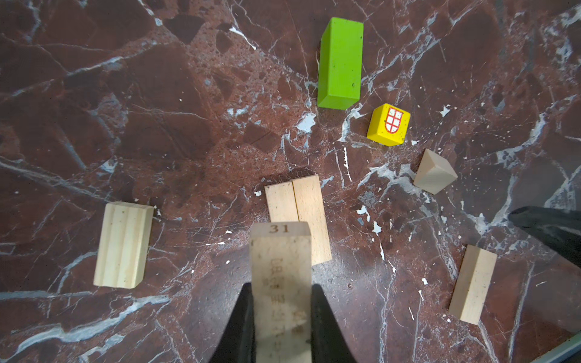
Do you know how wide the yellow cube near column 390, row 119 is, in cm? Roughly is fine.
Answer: 3 cm
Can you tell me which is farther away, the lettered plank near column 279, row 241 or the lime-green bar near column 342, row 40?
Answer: the lime-green bar
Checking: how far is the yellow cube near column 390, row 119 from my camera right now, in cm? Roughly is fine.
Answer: 19 cm
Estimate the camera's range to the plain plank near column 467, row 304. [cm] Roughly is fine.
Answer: 22 cm
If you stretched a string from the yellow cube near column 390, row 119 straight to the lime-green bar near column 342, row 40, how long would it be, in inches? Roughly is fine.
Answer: 3 in
